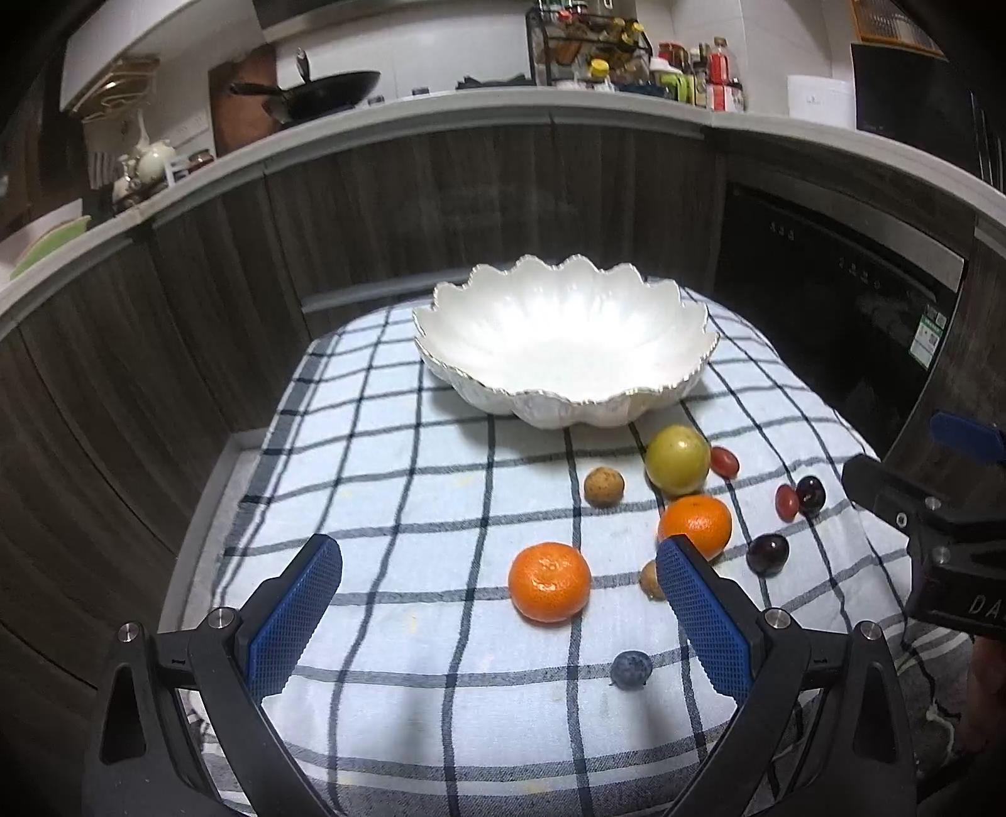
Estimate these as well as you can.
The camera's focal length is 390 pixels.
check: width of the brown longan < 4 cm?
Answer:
Yes
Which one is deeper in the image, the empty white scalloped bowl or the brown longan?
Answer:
empty white scalloped bowl
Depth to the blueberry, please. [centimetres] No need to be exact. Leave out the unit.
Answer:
16
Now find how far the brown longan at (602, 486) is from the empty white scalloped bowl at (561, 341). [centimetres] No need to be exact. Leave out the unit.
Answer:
22
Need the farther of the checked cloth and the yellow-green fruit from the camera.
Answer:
checked cloth
